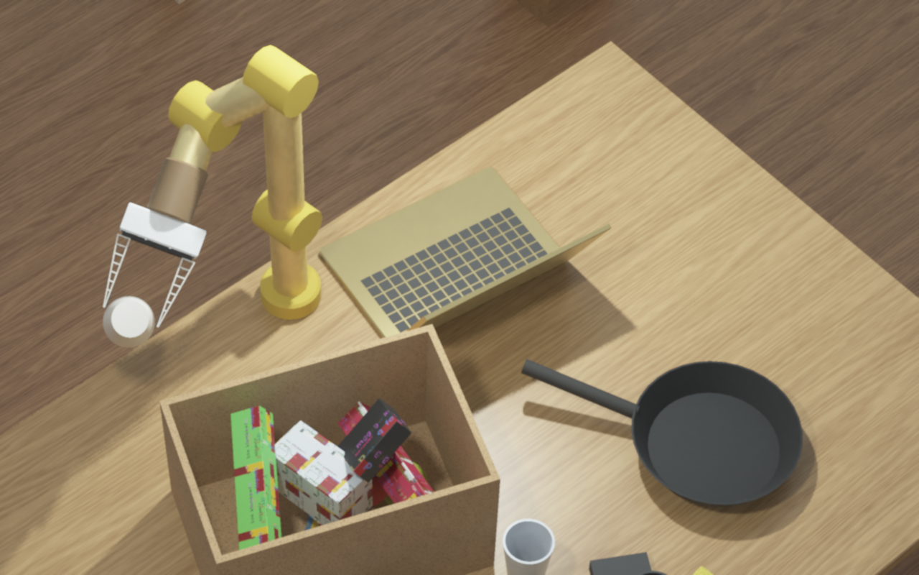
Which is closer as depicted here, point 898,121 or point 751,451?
point 751,451

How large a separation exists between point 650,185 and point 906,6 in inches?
59.05

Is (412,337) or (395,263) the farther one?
(395,263)

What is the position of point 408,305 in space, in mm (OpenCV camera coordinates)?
(-75, 27, 3507)

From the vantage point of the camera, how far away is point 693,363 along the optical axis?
3419 millimetres

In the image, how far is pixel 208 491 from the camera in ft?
10.889

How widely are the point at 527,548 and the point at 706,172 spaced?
2.470ft

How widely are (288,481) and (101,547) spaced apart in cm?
29.3

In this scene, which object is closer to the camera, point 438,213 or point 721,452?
point 721,452

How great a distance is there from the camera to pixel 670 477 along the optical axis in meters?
3.352

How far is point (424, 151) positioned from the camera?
469.5cm

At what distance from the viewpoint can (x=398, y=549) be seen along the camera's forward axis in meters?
3.137

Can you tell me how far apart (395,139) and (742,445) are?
1514 millimetres

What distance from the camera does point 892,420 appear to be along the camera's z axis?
134.81 inches

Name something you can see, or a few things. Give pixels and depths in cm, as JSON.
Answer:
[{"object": "box", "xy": [319, 476], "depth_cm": 313.9}]

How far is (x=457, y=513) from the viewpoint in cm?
311.8

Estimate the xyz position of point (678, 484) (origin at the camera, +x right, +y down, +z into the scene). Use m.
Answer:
(0.306, 0.274, 3.345)

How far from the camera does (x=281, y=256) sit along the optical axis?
341.0 cm
